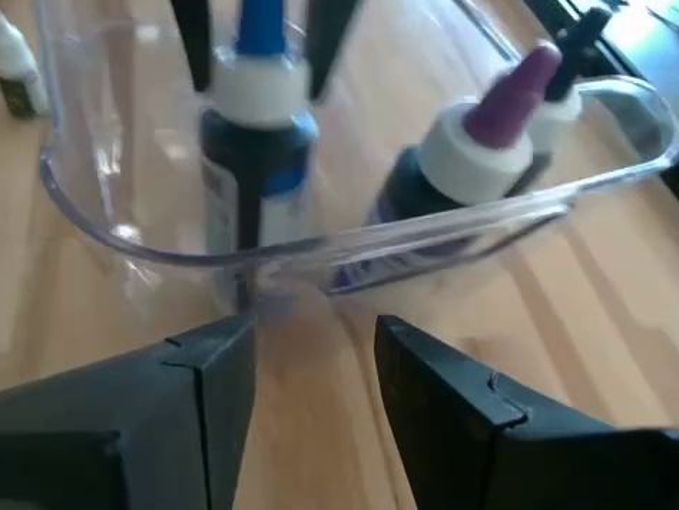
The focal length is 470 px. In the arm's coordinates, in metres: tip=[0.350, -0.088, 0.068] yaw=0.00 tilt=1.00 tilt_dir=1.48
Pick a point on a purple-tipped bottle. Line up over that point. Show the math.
Purple-tipped bottle: pixel (459, 171)
Where the gripper would land: (276, 427)
Gap right in the image ≈ 0.035 m
Gap up in the image ≈ 0.040 m
Image right, in the arm's axes = (cos(yaw), sin(yaw)) = (cos(0.00), sin(0.00)) = (1.000, 0.000)
Image up, in the arm's axes = (-sin(yaw), cos(yaw)) = (0.000, 1.000)
Move = gap right × image right + gap up × image up = 0.035 × (1.000, 0.000) + 0.040 × (0.000, 1.000) = (0.035, 0.040) m
Goal = tip + move = (0.350, -0.088) + (0.035, 0.040) = (0.385, -0.048) m
Length of the move = √(0.035² + 0.040²) = 0.053 m
Already lined up (within 0.02 m)? 0.053 ≥ 0.02, so no
